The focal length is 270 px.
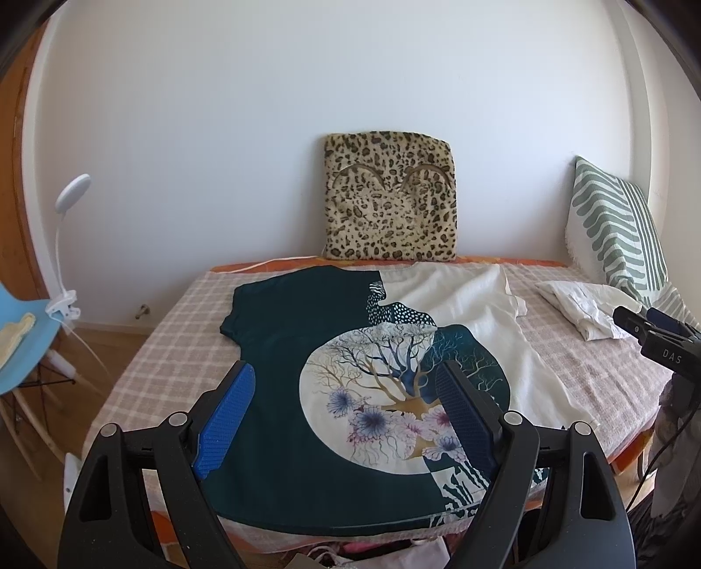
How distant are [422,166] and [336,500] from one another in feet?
2.39

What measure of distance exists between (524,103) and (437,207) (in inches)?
20.75

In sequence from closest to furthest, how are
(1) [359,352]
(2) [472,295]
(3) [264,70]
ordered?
(1) [359,352]
(2) [472,295]
(3) [264,70]

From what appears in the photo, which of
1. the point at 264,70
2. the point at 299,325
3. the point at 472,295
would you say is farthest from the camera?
the point at 264,70

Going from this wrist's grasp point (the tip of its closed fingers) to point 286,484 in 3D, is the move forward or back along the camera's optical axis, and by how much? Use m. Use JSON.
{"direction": "forward", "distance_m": 0.079}

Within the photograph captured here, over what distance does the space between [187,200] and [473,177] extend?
91.7cm

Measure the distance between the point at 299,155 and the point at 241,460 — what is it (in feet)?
2.41

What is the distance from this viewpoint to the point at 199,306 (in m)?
0.53

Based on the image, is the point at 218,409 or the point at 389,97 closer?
the point at 218,409

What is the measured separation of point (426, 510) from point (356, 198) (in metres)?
0.69

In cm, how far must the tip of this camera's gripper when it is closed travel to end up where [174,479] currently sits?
9.7

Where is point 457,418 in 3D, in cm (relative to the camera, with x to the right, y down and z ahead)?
(4.2, 4.7, 8.4)

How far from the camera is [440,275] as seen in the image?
609mm

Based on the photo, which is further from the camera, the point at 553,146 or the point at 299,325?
the point at 553,146

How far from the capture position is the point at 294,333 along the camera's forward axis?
431mm

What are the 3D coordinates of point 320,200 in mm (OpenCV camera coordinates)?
(-70, -261, 750)

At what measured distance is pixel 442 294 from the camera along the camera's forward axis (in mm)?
527

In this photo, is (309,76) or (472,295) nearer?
(472,295)

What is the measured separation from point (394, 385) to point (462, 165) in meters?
0.68

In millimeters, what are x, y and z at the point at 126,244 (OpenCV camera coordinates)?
(-876, -183, 808)

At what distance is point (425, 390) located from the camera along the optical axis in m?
0.32

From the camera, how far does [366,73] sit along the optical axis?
581mm

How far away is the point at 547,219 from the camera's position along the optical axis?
733 mm

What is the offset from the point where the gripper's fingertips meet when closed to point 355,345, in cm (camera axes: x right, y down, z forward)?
(1.7, 4.7, 26.4)

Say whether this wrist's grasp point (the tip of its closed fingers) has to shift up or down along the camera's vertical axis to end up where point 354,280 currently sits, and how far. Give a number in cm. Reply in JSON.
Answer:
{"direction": "up", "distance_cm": 5.6}

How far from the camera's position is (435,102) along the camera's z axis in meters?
0.61

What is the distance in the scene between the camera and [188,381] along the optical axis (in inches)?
13.27
